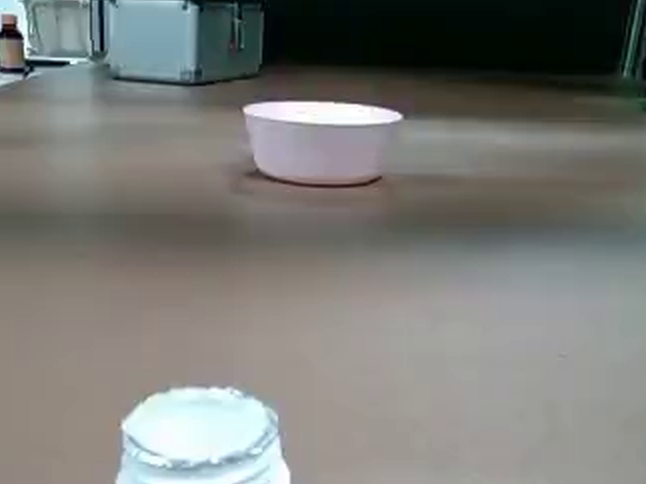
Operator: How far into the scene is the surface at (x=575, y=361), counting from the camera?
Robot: 30.2 cm
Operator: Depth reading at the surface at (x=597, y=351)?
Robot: 31.2 cm
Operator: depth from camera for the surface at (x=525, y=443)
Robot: 23.9 cm
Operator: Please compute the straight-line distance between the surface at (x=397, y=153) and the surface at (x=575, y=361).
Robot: 42.5 cm
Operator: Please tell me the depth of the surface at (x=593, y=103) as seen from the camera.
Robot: 120.6 cm
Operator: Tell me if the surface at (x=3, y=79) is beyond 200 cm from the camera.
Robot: no
